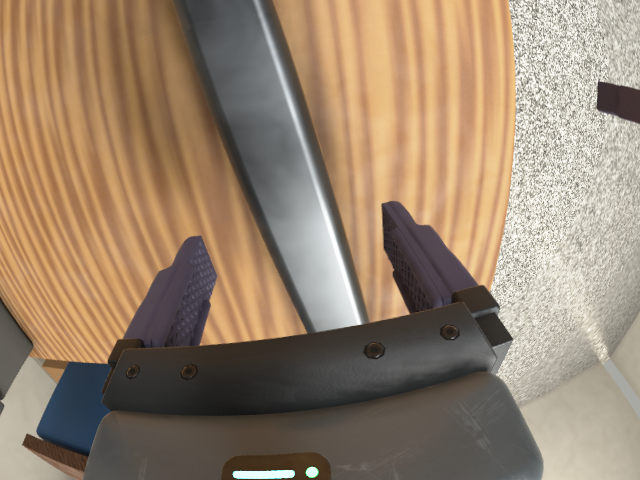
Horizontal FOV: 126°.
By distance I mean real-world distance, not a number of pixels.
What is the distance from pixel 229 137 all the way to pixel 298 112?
3.7 cm

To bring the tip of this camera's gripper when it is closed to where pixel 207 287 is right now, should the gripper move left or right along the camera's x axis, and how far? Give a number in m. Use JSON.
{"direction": "left", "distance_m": 0.044}

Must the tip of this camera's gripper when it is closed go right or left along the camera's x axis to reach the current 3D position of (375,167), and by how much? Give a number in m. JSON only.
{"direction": "right", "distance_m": 0.054}

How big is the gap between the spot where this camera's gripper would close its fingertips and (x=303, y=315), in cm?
7.0

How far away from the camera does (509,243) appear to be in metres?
1.314

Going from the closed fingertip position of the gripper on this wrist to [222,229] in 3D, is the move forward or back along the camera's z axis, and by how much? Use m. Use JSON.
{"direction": "forward", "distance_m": 0.063}

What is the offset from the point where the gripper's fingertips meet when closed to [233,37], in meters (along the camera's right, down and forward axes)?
(-0.027, -0.097, -0.042)

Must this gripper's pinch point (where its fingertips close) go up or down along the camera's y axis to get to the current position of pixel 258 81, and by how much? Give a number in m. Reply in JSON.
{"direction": "up", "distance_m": 0.077}

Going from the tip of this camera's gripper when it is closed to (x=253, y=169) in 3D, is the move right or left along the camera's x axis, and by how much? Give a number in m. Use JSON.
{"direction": "left", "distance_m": 0.021}

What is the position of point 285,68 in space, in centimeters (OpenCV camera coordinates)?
(-1.7, -8.2, 12.3)

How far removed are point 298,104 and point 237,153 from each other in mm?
40

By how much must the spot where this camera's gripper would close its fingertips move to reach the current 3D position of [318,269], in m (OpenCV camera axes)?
(0.013, 0.017, 0.027)

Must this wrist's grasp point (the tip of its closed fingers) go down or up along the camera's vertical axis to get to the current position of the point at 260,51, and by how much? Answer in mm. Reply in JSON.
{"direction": "up", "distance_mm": 90}

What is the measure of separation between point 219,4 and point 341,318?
20.7 cm

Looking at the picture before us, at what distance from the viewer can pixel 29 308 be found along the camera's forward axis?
243 mm

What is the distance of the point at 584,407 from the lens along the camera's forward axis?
7.163 ft

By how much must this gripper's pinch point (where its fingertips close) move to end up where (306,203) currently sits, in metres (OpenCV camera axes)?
(0.007, -0.021, 0.005)

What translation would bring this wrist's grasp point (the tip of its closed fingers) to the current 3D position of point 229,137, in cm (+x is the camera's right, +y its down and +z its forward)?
(-3.2, -5.3, -1.6)

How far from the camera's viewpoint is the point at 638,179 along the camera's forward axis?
117.6 cm

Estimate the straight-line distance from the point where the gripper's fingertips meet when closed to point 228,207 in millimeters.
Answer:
80
